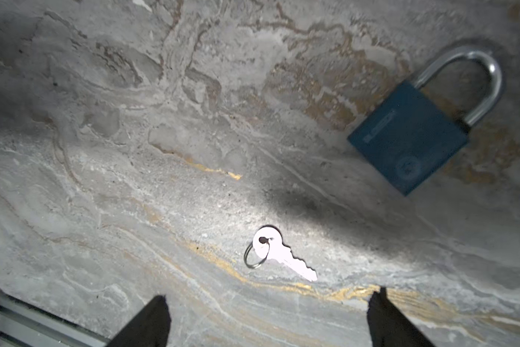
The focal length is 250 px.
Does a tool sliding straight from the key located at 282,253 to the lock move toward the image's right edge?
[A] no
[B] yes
B
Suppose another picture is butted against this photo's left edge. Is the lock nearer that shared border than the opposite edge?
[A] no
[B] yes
A
